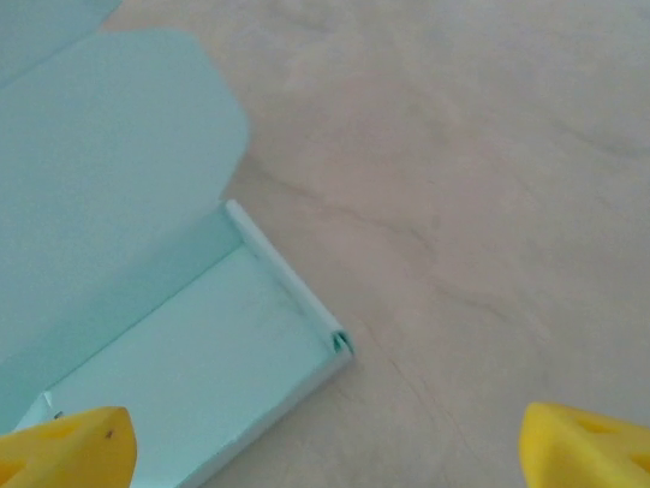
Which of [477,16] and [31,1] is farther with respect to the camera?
[477,16]

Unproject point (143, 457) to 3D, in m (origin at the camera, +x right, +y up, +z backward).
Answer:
(-0.095, -0.111, -0.241)

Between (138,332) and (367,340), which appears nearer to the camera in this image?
(367,340)

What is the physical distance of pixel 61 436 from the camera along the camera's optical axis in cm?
7.8

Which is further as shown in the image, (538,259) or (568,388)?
(538,259)

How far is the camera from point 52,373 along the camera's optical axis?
0.851ft

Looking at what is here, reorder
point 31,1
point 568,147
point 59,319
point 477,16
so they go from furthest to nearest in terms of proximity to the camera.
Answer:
point 477,16, point 568,147, point 59,319, point 31,1

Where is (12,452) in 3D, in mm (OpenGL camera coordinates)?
(-49, -33, -72)

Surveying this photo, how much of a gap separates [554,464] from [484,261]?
0.637 feet

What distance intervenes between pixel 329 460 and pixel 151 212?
0.512 feet

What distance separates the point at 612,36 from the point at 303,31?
224 mm

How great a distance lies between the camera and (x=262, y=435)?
0.784ft

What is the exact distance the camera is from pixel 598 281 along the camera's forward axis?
252 millimetres

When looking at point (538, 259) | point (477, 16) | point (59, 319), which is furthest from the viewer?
point (477, 16)

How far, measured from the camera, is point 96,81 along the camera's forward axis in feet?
0.752

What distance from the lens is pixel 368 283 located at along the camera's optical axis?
27.0 cm

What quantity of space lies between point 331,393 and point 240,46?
283 mm

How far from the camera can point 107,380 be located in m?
0.264

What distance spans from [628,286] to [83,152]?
289 millimetres

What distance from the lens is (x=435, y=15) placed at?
0.367m

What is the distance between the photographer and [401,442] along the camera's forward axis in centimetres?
22.9

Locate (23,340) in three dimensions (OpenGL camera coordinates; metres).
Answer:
(-0.155, -0.050, -0.237)
